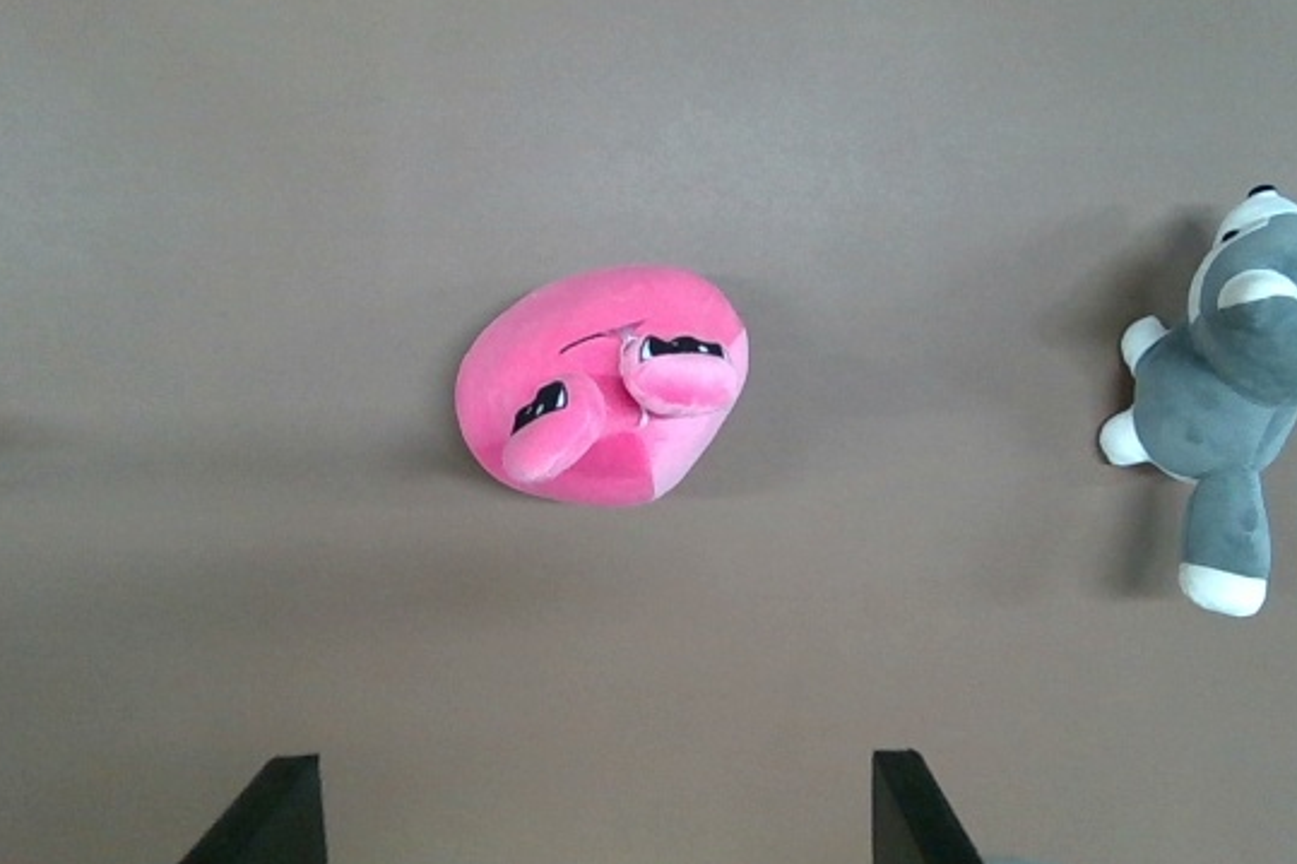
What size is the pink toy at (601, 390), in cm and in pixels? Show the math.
True size: about 14.1 cm
Endpoints: (601, 270), (601, 504)
Size in the image = 504 - 270 = 234 px
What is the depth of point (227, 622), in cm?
66.6
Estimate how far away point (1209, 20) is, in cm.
66.0
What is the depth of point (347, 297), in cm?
63.8
